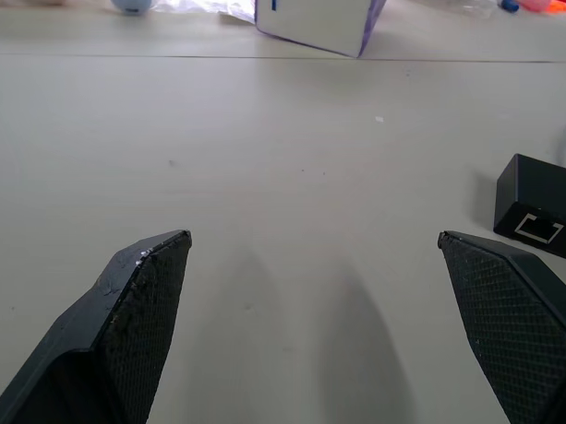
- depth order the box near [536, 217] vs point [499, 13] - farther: point [499, 13]
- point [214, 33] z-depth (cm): 28.5
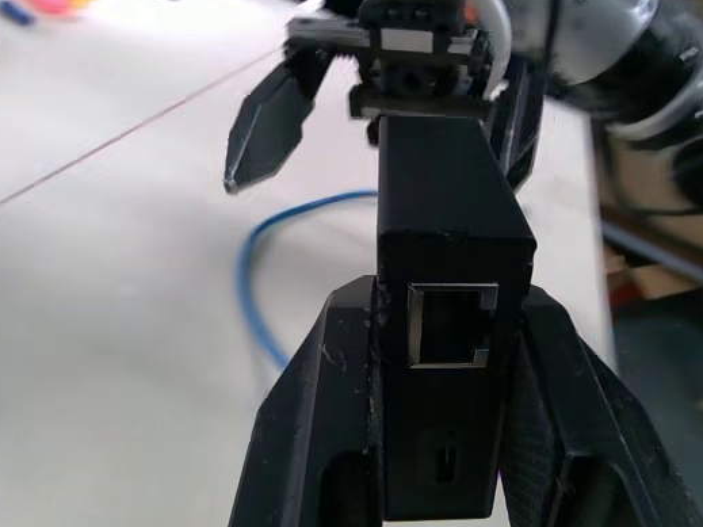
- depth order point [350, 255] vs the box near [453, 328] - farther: point [350, 255]
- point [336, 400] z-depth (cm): 6.4
